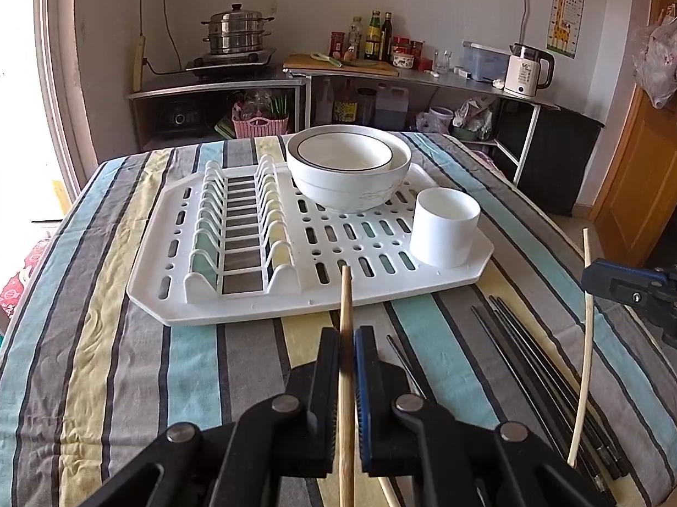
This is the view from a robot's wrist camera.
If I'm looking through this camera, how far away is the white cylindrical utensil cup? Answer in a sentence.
The estimated depth of the white cylindrical utensil cup from the camera is 314 millimetres.

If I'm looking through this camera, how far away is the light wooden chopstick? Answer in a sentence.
The estimated depth of the light wooden chopstick from the camera is 109 millimetres.

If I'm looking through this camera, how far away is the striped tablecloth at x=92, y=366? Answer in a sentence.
The estimated depth of the striped tablecloth from the camera is 224 millimetres.

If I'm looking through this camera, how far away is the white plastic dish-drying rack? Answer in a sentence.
The estimated depth of the white plastic dish-drying rack from the camera is 312 millimetres.

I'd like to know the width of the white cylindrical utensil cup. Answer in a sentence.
Edge to edge, the white cylindrical utensil cup spans 64 millimetres.

